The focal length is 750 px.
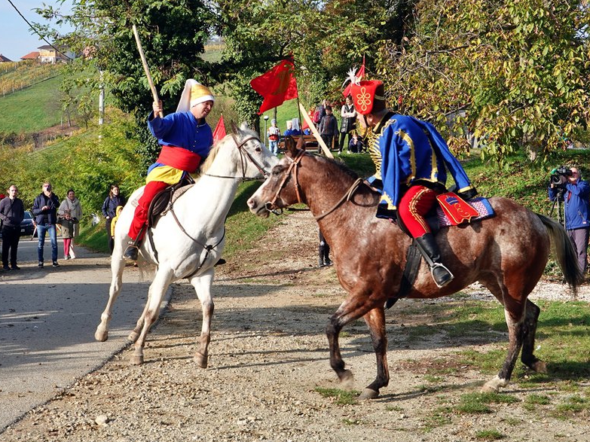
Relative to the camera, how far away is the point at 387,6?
93.5ft

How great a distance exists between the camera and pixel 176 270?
854 cm

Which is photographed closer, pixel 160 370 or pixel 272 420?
pixel 272 420

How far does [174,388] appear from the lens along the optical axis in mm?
7469

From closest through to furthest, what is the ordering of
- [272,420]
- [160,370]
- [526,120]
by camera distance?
[272,420]
[160,370]
[526,120]

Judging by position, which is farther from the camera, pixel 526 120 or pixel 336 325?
pixel 526 120

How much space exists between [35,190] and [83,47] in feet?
107

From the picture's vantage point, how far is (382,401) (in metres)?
6.95

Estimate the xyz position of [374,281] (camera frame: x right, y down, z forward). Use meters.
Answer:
(0.74, 0.56, 6.97)

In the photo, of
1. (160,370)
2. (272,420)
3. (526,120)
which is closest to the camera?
(272,420)

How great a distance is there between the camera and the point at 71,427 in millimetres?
6173

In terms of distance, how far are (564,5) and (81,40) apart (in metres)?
13.8

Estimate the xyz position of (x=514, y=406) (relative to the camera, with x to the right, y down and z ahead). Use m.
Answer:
(1.94, 1.65, 6.62)

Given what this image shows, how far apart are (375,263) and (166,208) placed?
2.97 m

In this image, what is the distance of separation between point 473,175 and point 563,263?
15.1m

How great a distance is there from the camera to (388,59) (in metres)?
18.4

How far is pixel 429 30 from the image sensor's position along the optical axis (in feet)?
79.9

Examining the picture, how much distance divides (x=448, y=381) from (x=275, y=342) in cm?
286

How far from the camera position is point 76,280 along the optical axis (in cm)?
1658

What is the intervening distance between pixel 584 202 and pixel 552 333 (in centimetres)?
549

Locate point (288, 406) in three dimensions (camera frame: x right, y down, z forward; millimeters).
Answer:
(-55, 1684, 6812)

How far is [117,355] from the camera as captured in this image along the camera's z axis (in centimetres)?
898

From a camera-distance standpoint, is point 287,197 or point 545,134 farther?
point 545,134
